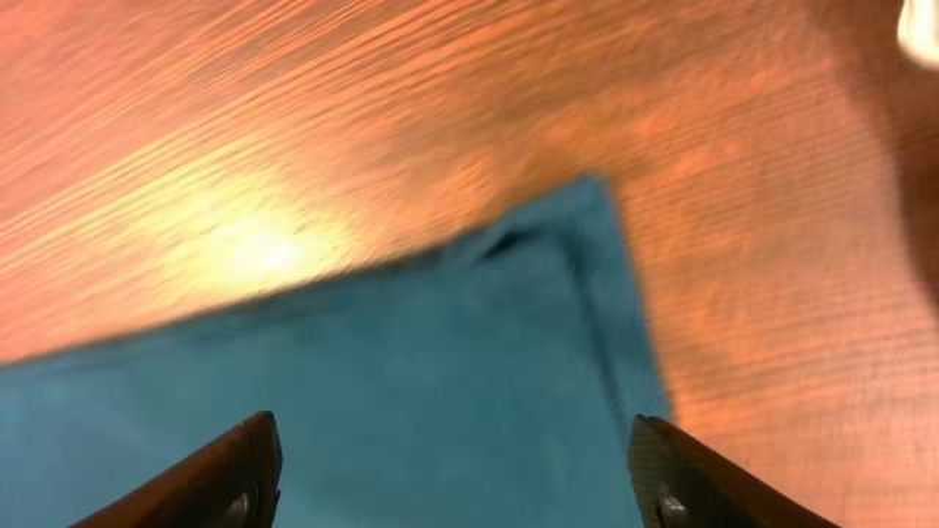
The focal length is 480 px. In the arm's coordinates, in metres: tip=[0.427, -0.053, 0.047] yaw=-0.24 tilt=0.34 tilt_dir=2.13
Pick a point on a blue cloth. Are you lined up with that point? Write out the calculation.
Blue cloth: at (448, 368)
Where the gripper would land: (511, 337)
Gap right in the picture ≈ -0.021 m
Gap up in the picture ≈ -0.013 m
Picture right, in the arm's axes = (cos(yaw), sin(yaw)) = (cos(-0.24), sin(-0.24)) = (0.971, -0.238)
Picture up, in the arm's axes = (-sin(yaw), cos(yaw)) = (0.238, 0.971)
Move = gap right × picture right + gap up × picture up = -0.021 × (0.971, -0.238) + (-0.013) × (0.238, 0.971) = (-0.023, -0.008) m
Target = tip + move = (0.427, -0.053) + (-0.023, -0.008) = (0.404, -0.061) m
Distance to move = √((-0.023)² + (-0.008)²) = 0.024 m
Lined up (within 0.02 m)? 0.024 ≥ 0.02, so no
